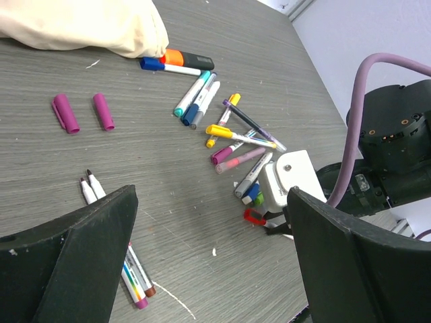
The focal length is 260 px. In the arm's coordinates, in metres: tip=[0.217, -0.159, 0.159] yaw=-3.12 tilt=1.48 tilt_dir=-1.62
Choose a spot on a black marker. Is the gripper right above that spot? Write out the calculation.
Black marker: at (185, 58)
Spot straight below the gripper: (121, 248)
Offset right in the picture ≈ 0.034 m
Offset up in the picture ≈ 0.288 m
Picture right, in the arm's axes = (cos(yaw), sin(yaw)) = (cos(-3.12), sin(-3.12)) = (-1.000, -0.022)
Picture up, in the arm's axes = (-sin(yaw), cos(yaw)) = (0.022, -1.000)
Move = offset right · picture right + offset up · picture up = 0.034 · (-1.000, -0.022) + 0.288 · (0.022, -1.000) = (-0.028, -0.289) m
Target = tip + move = (0.217, -0.159) + (-0.028, -0.289) = (0.189, -0.448) m
Distance to move = √((-0.028)² + (-0.289)²) = 0.290 m
Lined up (within 0.02 m)? 0.290 ≥ 0.02, so no
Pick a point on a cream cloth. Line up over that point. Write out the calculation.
Cream cloth: at (80, 27)
Spot straight below the gripper: (121, 248)
Offset right in the picture ≈ -0.104 m
Offset up in the picture ≈ 0.214 m
Picture right, in the arm's axes = (cos(yaw), sin(yaw)) = (cos(-3.12), sin(-3.12)) = (-1.000, -0.022)
Picture up, in the arm's axes = (-sin(yaw), cos(yaw)) = (0.022, -1.000)
Move = offset right · picture right + offset up · picture up = -0.104 · (-1.000, -0.022) + 0.214 · (0.022, -1.000) = (0.109, -0.212) m
Target = tip + move = (0.217, -0.159) + (0.109, -0.212) = (0.326, -0.371) m
Distance to move = √(0.109² + (-0.212)²) = 0.238 m
Lined up before moving (within 0.02 m)? 0.238 ≥ 0.02, so no
